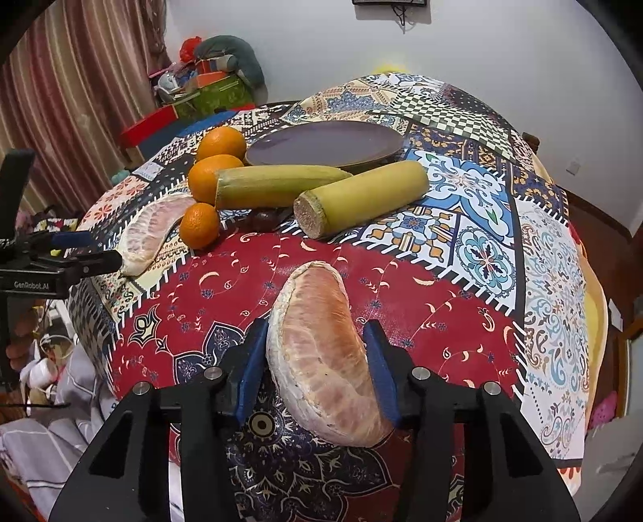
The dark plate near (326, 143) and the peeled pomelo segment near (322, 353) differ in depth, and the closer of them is the peeled pomelo segment.
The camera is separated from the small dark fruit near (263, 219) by 19 cm.
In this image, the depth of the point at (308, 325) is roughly 11 cm.
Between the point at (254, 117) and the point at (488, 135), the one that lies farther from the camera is the point at (254, 117).
